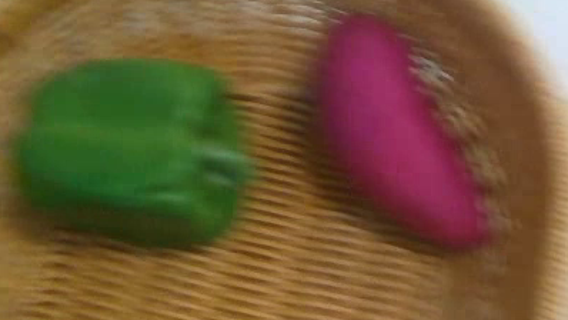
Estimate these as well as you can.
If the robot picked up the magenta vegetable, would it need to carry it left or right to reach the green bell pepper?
left
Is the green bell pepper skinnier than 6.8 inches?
yes
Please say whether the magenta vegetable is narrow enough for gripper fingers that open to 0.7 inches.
no
